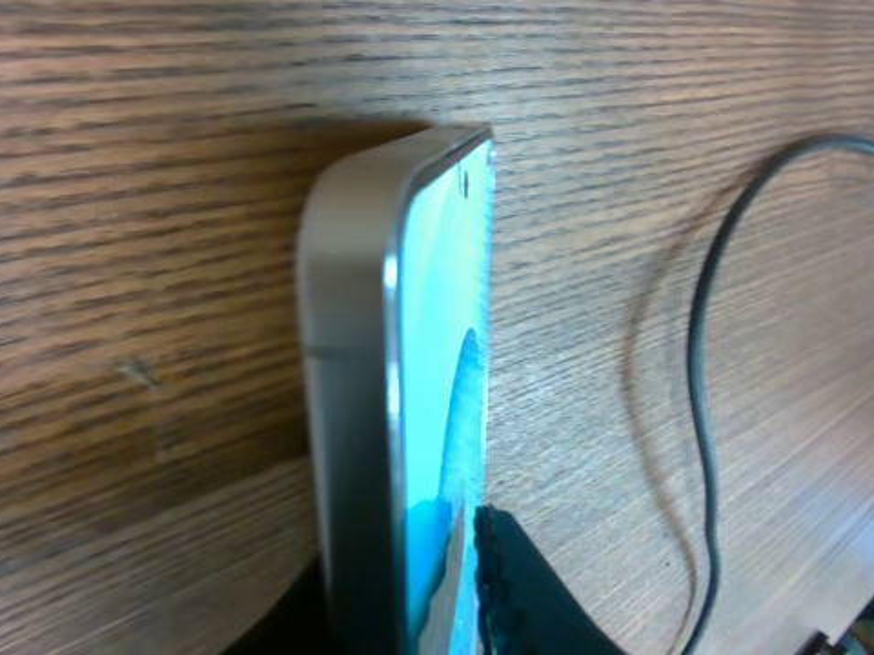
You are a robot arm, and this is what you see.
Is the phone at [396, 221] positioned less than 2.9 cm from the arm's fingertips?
No
